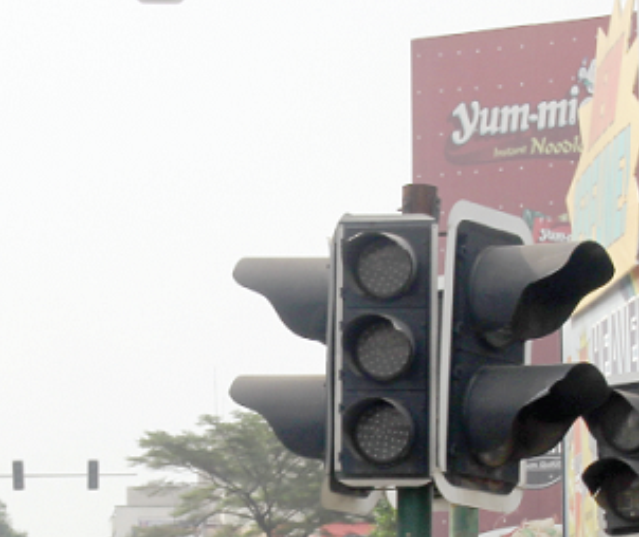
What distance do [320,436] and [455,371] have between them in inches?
23.4

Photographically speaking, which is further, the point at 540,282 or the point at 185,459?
the point at 185,459

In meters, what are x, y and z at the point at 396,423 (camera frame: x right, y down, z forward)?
(0.27, 0.55, 6.44)

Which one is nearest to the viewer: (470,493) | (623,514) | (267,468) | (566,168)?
(470,493)

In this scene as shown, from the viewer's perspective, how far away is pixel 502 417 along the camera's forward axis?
21.1ft

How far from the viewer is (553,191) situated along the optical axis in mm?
47962

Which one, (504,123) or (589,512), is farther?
(504,123)

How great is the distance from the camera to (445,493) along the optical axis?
6.48 metres

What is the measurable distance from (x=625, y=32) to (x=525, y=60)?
1005 inches

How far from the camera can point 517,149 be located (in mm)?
48602

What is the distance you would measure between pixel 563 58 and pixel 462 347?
41.9 m

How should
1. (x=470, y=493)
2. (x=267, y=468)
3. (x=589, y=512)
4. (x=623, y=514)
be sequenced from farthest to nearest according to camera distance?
(x=267, y=468) → (x=589, y=512) → (x=623, y=514) → (x=470, y=493)

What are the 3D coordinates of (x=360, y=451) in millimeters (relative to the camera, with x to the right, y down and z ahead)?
(146, 647, 6446)

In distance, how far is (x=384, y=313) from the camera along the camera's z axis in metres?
6.51

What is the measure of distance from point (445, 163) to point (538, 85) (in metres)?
3.37

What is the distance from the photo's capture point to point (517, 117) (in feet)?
159

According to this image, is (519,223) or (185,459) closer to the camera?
(519,223)

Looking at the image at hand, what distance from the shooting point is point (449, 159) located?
162 ft

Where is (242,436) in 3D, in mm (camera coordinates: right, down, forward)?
(-2747, 5981, 64921)

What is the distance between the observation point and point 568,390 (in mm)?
6444

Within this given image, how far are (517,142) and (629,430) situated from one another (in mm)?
40635

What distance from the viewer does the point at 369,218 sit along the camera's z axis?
6.66 metres

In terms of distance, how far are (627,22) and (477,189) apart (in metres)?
25.6
